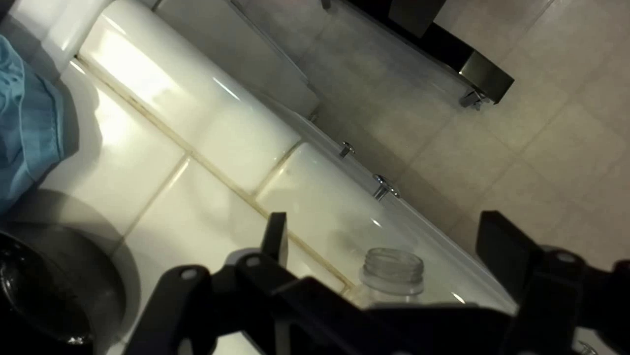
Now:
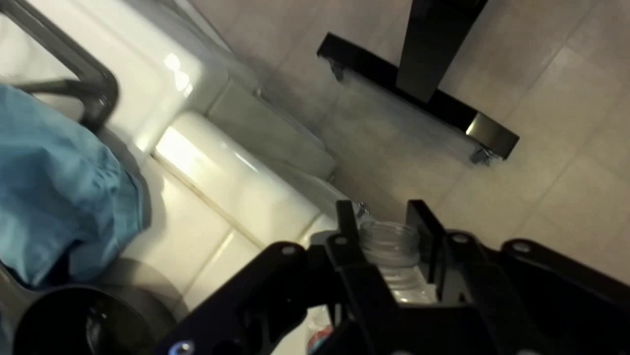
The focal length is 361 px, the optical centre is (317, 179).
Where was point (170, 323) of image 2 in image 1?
[108, 270]
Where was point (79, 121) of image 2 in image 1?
out of view
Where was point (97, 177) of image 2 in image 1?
[2, 83]
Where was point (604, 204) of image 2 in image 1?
[588, 153]
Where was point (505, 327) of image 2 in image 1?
on the gripper
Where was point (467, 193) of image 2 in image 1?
[453, 137]
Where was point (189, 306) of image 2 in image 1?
[133, 250]
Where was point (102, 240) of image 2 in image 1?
[11, 166]
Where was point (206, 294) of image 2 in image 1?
[155, 236]
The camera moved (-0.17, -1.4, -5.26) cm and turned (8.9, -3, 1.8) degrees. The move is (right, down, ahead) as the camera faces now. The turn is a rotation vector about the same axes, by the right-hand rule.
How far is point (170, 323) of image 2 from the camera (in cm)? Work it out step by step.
In image 1: (108, 270)
Lens distortion: small
With the camera's turn undone = (108, 270) rotated by (-8.9, 3, -1.8) degrees = (126, 335)
Shift in x = 126 - 170 = -44 px
Pixels from centre = 126 - 317 = -191 px
Depth = (focal length * move right - pixels from centre * move ahead) / shift = (361 * (-0.17) - (-191) * (-5.26)) / (-44) = (-61.37 - 1004.66) / (-44) = -1066.03 / (-44) = 24.2 cm
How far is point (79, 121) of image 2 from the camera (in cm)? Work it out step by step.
In image 1: out of view, so can't triangulate
Depth: about 27.0 cm
